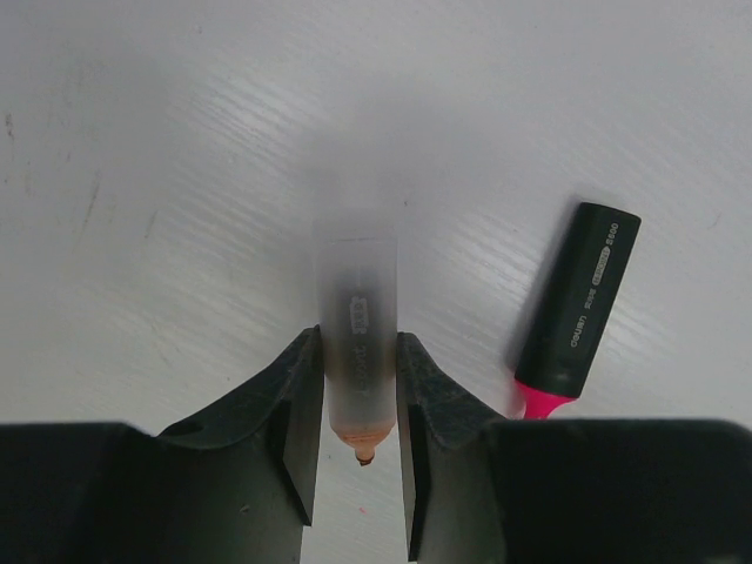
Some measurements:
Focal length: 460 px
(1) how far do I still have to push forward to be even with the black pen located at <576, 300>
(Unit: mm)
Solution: about 22 millimeters
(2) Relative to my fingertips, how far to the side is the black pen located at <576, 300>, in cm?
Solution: 7.9 centimeters to the right
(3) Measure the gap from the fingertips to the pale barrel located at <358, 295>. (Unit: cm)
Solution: about 2.8 centimeters
